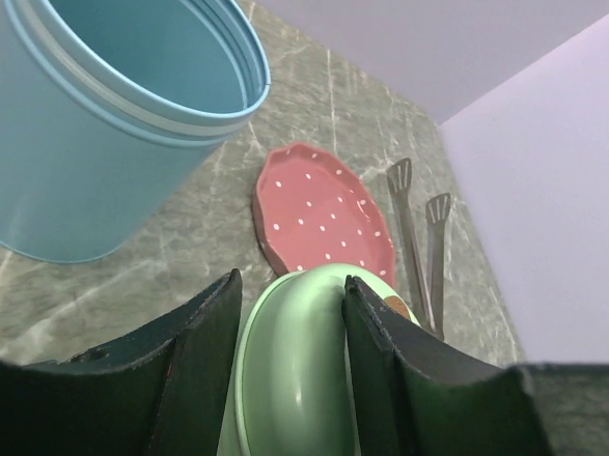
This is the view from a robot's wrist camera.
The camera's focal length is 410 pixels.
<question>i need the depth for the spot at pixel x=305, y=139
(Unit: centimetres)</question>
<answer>Maybe 49.5 centimetres.</answer>
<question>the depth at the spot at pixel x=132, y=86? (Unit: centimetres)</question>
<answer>Depth: 14.0 centimetres.</answer>
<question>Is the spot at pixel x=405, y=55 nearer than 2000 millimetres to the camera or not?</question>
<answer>Yes.</answer>
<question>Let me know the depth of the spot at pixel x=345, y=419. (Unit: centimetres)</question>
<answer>Around 12.8 centimetres.</answer>
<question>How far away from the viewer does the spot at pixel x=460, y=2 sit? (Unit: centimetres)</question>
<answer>Its depth is about 62.7 centimetres.</answer>
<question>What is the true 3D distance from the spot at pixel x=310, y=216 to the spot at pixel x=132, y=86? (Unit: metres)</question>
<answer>Around 0.290 metres, point to point.</answer>
